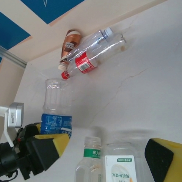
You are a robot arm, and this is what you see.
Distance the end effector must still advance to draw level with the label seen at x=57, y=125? Looks like 15.0 centimeters.
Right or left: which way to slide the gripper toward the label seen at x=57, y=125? I'm going with left.
